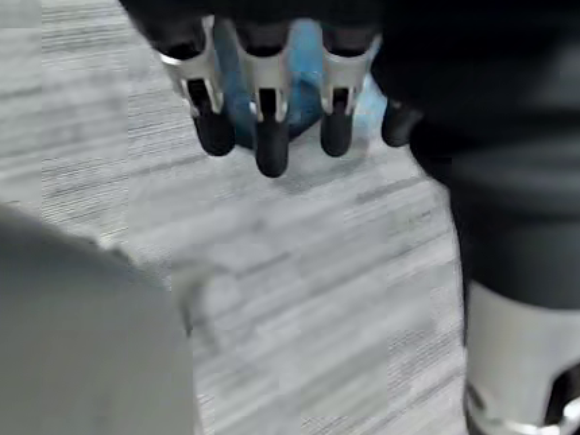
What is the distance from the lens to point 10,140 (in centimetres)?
50.8

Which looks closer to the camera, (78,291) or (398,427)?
(78,291)

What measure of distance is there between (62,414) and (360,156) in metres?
0.625

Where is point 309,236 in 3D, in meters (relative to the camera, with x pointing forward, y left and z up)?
(0.635, -0.033, -0.030)

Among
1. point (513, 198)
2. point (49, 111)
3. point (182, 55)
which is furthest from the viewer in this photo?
point (49, 111)

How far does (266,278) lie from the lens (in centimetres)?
59.5

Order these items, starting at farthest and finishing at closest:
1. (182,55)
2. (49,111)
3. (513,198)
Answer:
1. (49,111)
2. (182,55)
3. (513,198)

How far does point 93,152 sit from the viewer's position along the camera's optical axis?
1.765 ft

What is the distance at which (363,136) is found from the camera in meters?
0.713

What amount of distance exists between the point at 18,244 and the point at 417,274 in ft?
2.121

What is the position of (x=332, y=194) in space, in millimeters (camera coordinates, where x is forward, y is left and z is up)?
(665, -72, 37)

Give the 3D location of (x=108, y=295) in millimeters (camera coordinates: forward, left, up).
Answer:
(189, 82, -36)

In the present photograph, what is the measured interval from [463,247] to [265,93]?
106mm

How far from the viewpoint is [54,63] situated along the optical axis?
54.1cm

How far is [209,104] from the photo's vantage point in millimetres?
151

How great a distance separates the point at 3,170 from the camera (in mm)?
500

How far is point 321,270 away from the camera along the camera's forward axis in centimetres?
63.3

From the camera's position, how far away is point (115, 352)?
16.9cm

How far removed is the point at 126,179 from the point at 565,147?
0.559 meters

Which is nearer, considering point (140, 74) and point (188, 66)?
point (188, 66)

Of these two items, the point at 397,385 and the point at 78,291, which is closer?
the point at 78,291

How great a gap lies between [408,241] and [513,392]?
67.4 centimetres

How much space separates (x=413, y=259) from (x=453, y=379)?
0.226 meters
